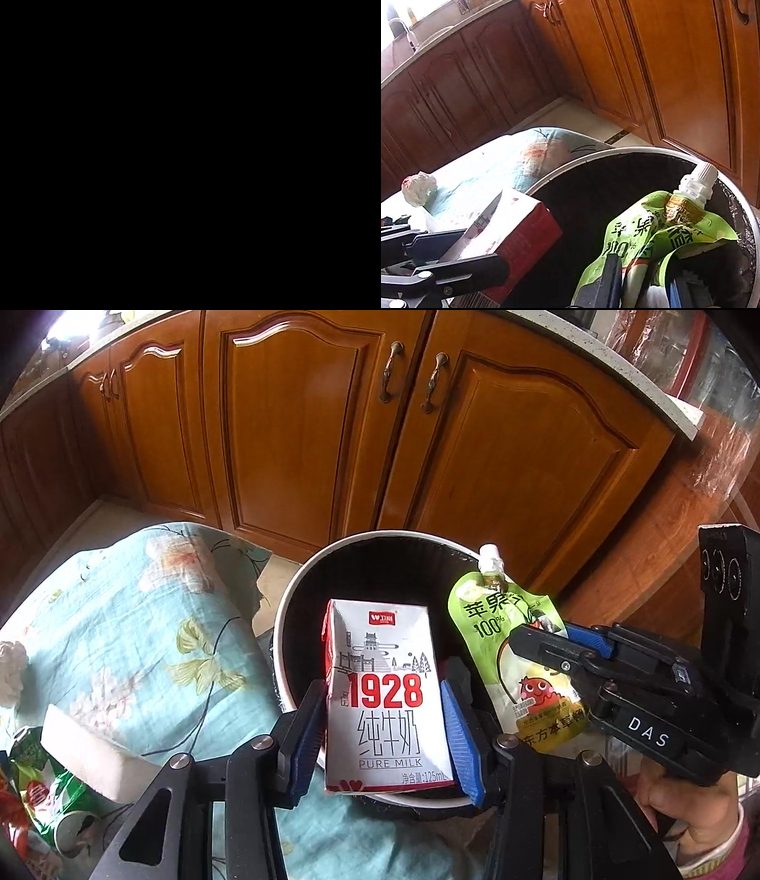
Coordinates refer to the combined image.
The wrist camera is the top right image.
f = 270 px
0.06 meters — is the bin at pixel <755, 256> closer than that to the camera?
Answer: Nope.
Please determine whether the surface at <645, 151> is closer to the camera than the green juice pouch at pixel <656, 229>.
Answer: Nope.
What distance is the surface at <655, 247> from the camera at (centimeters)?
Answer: Approximately 10.7 centimeters.
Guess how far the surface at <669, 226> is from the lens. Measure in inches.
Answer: Its depth is about 4.8 inches.
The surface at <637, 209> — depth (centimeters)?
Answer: Roughly 13.7 centimeters.
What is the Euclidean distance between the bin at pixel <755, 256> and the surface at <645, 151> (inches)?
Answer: Approximately 5.0 inches.
